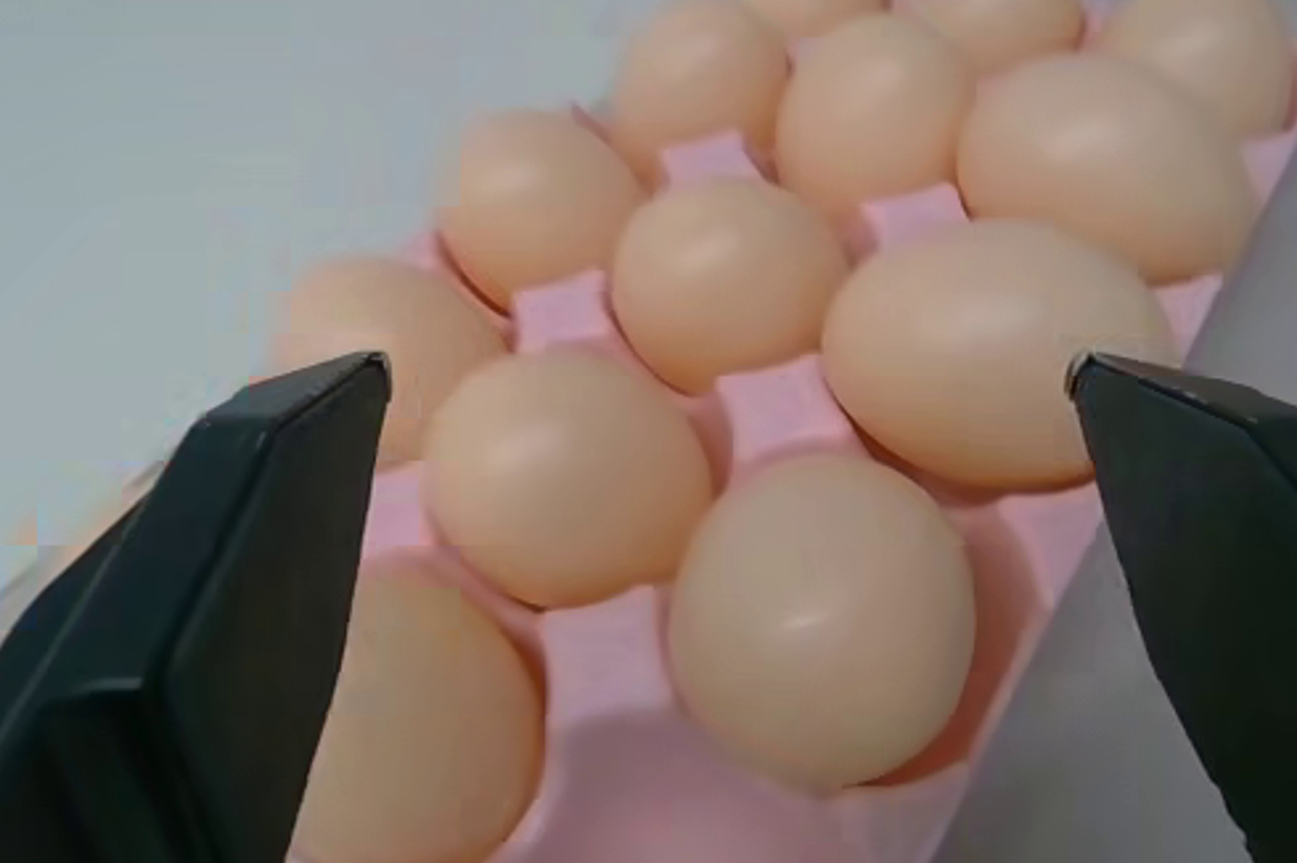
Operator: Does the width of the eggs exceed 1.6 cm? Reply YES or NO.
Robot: YES
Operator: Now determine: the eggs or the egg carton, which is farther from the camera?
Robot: the egg carton
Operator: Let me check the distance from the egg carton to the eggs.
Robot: 4.2 cm
